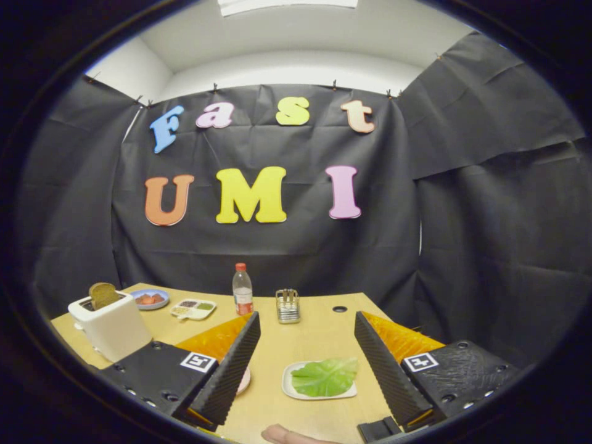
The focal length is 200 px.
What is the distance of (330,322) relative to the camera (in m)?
0.571

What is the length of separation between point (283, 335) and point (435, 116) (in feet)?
4.094

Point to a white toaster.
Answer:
(110, 327)

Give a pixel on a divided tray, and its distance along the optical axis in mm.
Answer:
(193, 309), 587 mm

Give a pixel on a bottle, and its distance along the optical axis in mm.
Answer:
(242, 290), 557 mm

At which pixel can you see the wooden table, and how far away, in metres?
(316, 336), 0.481 metres

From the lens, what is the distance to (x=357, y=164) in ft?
3.153

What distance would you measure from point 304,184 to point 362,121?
0.578 metres

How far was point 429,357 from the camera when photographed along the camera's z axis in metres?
0.053

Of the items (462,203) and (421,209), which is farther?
(421,209)

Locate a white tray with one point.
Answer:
(288, 383)

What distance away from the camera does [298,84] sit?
0.969 m

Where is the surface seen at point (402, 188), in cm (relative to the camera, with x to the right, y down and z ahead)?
(56.4, -21.0, 93.4)

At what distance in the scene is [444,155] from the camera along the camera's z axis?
0.674m

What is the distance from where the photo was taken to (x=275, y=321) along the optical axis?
23.13 inches

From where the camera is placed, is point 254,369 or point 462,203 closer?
point 254,369

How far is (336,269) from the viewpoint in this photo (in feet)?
3.153

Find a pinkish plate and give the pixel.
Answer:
(244, 380)

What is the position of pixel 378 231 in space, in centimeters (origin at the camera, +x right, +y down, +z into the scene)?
(42.6, 5.6, 96.3)

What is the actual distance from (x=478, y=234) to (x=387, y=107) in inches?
40.55

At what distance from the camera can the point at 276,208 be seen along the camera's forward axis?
0.952 m

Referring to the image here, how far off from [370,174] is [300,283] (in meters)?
0.733
